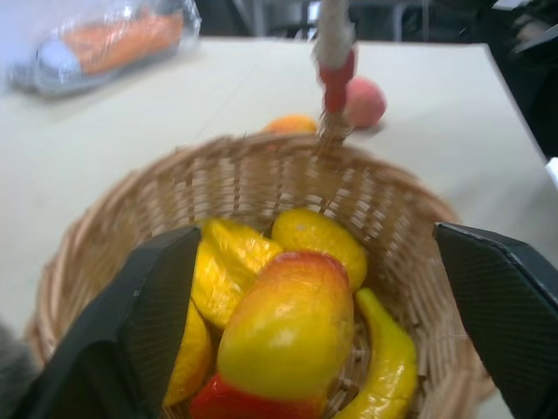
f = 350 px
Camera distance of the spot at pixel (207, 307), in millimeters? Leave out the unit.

203

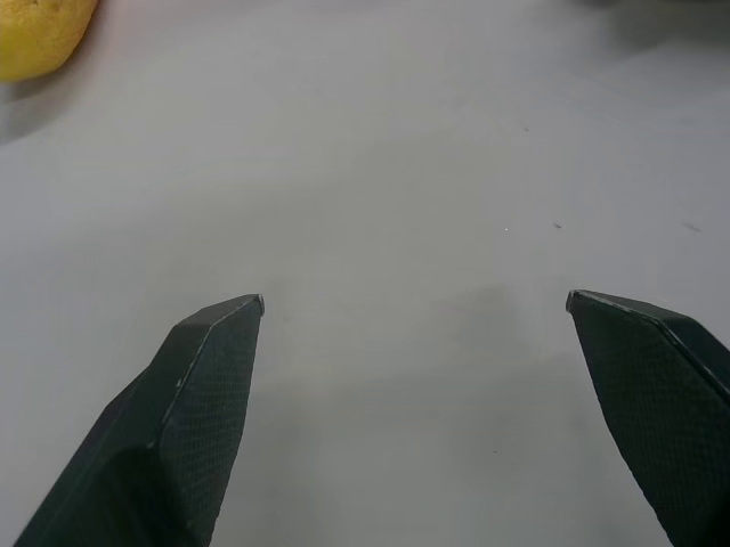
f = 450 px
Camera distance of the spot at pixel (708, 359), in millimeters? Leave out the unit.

64

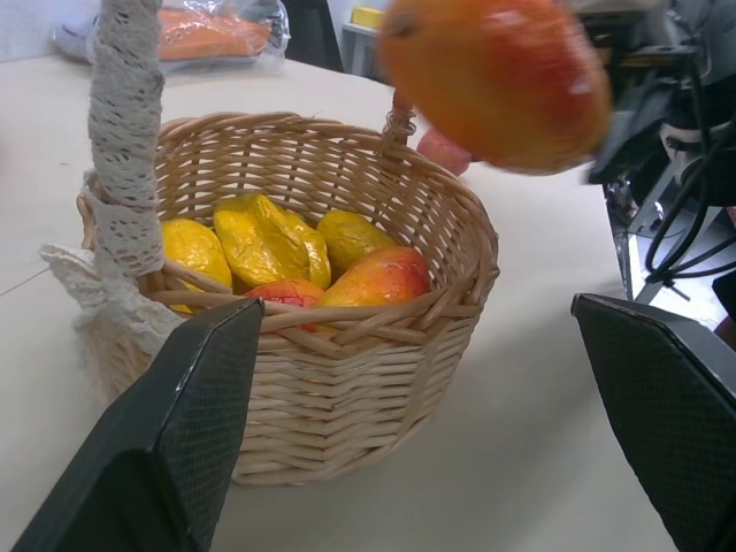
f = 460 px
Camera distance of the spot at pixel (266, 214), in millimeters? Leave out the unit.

280

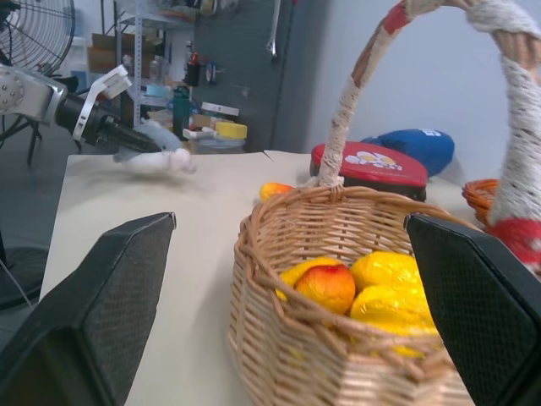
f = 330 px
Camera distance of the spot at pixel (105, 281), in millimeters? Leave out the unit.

60

